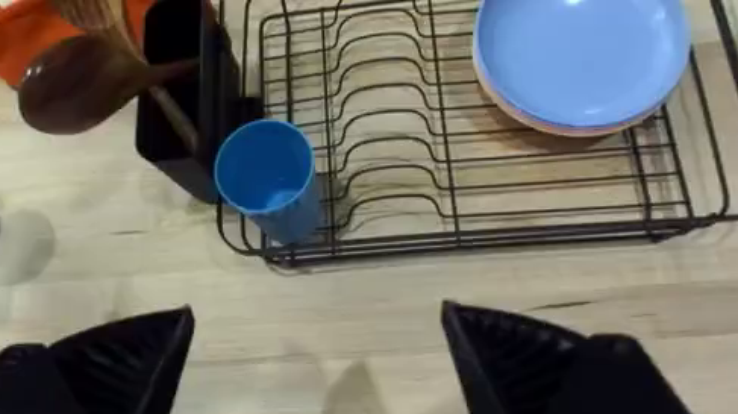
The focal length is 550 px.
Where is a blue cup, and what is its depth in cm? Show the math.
Location: (264, 159)
Edge pixels: (259, 120), (273, 239)
Apparent size = √((273 - 259)² + (239 - 120)²) = 120 px
Actual size ≈ 9.6 cm
Depth = focal length × actual size / apparent size = 550 × 9.6 / 120 = 44.0 cm
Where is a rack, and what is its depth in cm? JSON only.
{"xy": [443, 179], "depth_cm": 51.4}
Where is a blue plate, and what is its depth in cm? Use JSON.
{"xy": [581, 59], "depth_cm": 49.7}
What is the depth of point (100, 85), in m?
0.360
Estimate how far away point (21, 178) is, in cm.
58.2
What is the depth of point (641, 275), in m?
0.469
